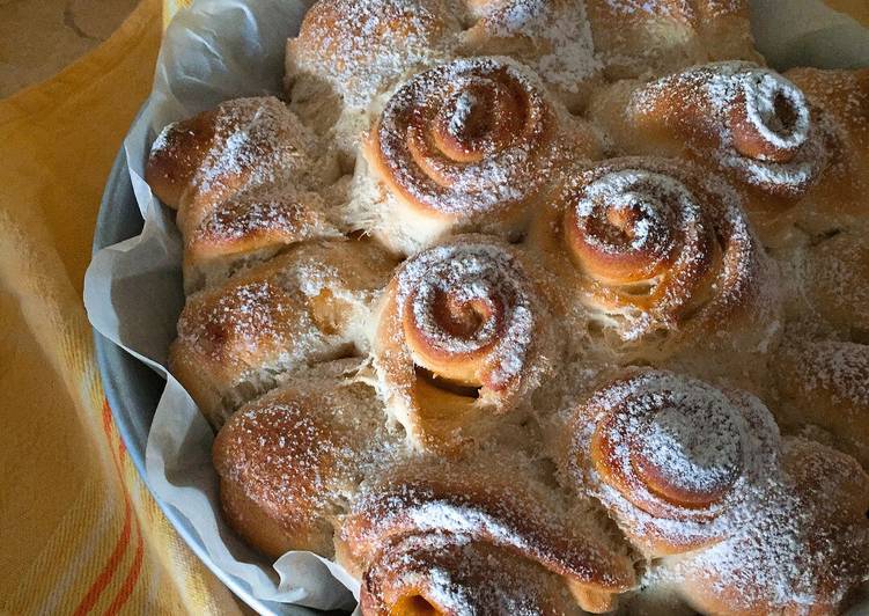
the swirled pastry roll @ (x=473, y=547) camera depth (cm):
42.2
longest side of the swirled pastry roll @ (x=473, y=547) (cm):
9.3
